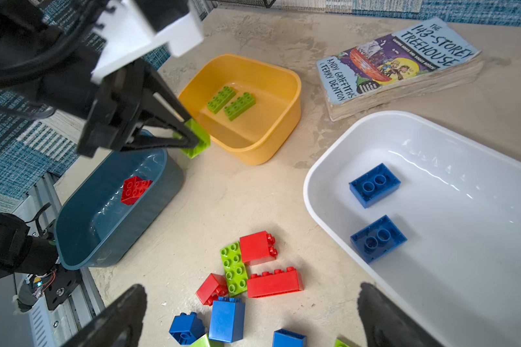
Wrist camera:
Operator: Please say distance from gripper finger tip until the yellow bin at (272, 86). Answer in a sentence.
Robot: The distance from the fingertips to the yellow bin at (272, 86) is 0.398 metres.
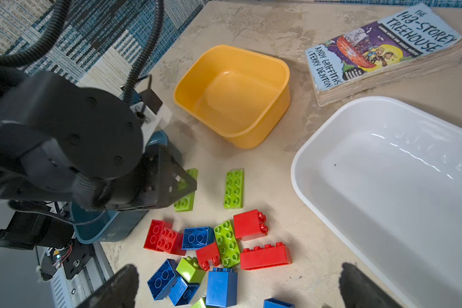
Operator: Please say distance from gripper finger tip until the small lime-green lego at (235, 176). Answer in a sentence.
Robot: The distance from the fingertips to the small lime-green lego at (235, 176) is 0.289 metres.
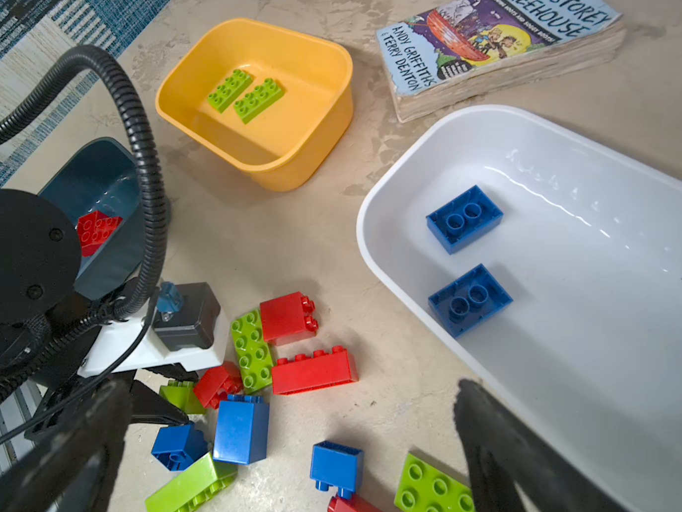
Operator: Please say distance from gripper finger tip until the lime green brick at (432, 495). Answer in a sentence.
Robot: The distance from the fingertips to the lime green brick at (432, 495) is 0.208 metres.
